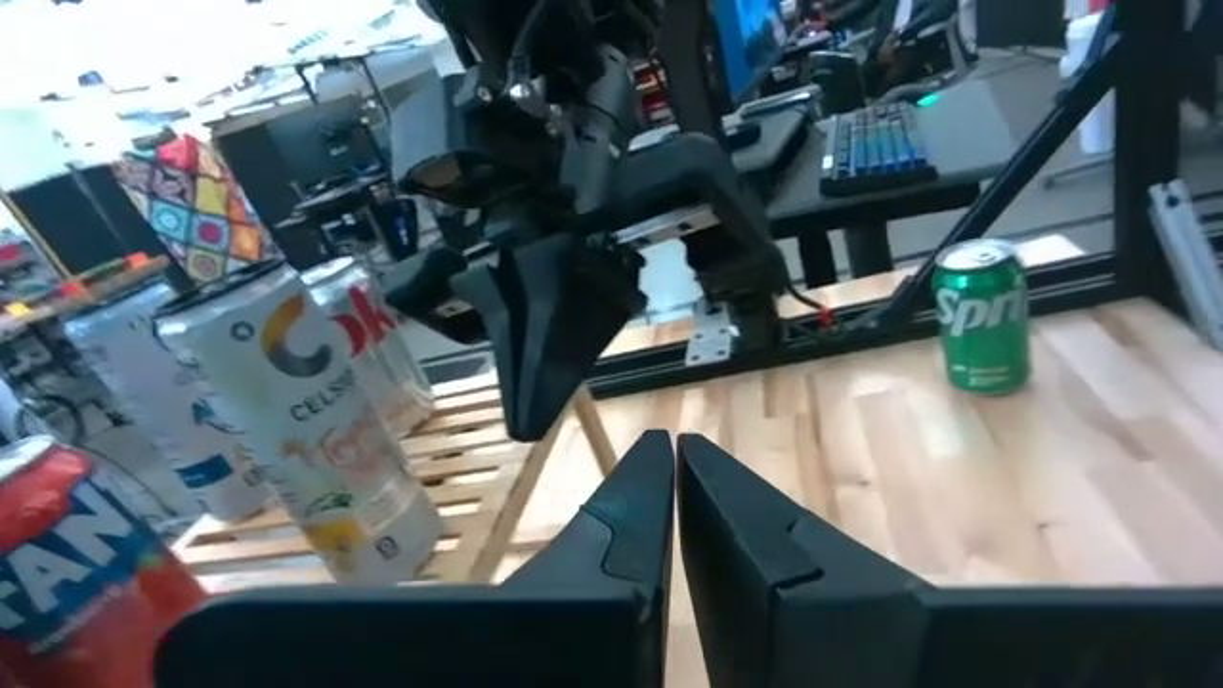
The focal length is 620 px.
Q: To have a horizontal scan of the image reach the green can at x=979, y=276 only after the red logo, should it begin at the left or right edge?
A: left
Q: Tallying items from right to left across the image, does the red logo get tallied before the slim can at x=155, y=383?
A: yes
Q: A scan reads the image's pixels row by row starting from the bottom. Which does it reach first, the green can at x=979, y=276 or the slim can at x=155, y=383?
A: the slim can
Q: Dragging the green can at x=979, y=276 to the left in the image: away from the centre or toward the centre?
A: toward the centre
Q: If the picture loses rows of pixels from its top, does the slim can at x=155, y=383 outlast the green can at x=979, y=276?
A: yes
